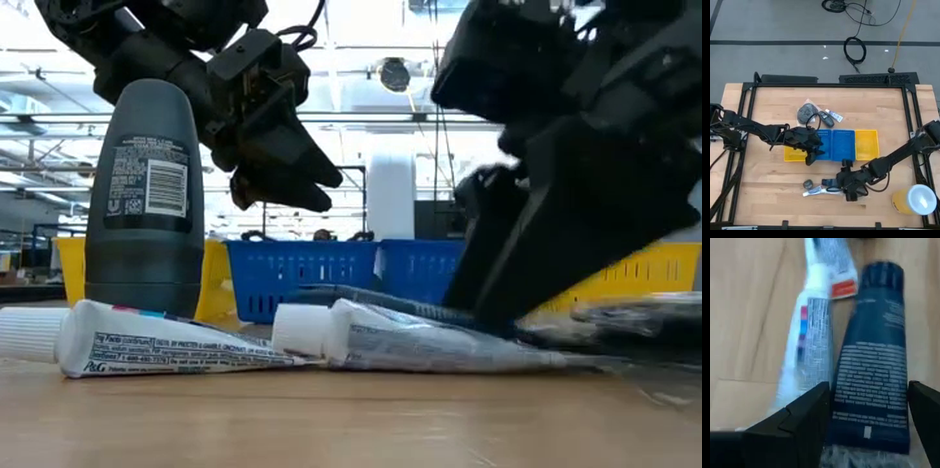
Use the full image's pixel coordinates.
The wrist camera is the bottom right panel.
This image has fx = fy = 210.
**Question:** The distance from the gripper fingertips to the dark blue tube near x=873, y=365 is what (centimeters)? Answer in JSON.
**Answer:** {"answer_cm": 1.5}

